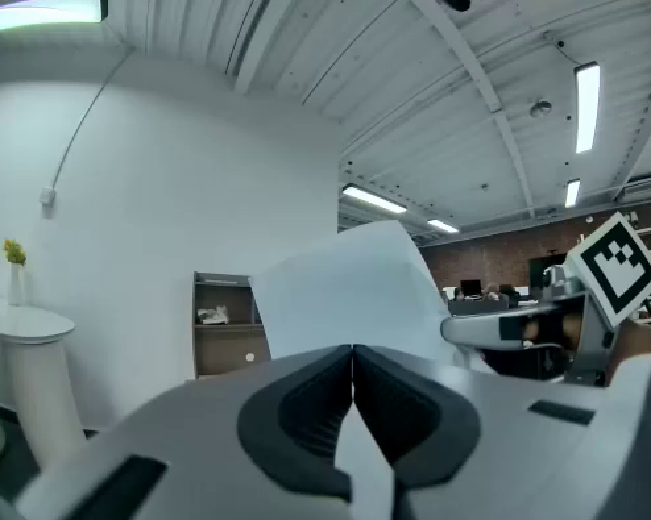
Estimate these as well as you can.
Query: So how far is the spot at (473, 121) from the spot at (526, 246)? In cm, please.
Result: 381.2 cm.
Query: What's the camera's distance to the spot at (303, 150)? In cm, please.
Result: 139.3 cm.
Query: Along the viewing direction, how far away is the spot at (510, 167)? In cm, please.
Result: 184.1 cm.
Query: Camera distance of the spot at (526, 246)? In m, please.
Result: 3.173 m.
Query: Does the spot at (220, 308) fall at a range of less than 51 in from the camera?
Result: Yes.
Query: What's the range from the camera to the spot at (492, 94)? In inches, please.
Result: 33.8 in.
